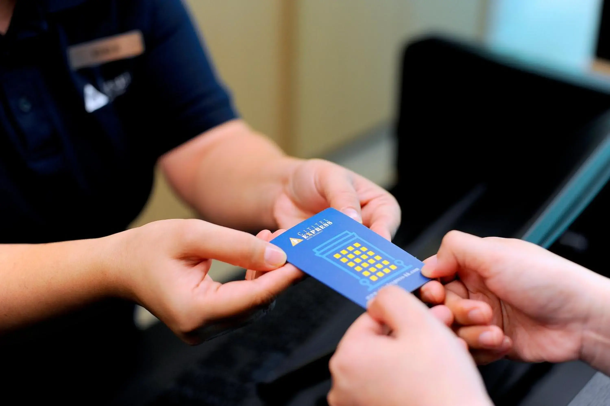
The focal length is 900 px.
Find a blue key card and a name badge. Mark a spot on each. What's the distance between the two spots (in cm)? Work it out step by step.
Blue key card: pixel (349, 256), depth ≈ 59.9 cm
Name badge: pixel (107, 49), depth ≈ 73.0 cm
Difference in the image plane ≈ 24.8 cm
Depth difference = 73.0 − 59.9 = 13.1 cm
Straight-line distance = √(difference in the image plane² + depth difference²) = √(24.8² + 13.1²) = 28.0 cm
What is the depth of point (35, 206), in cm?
70.9
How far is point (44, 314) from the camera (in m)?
0.634
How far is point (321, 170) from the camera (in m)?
0.691
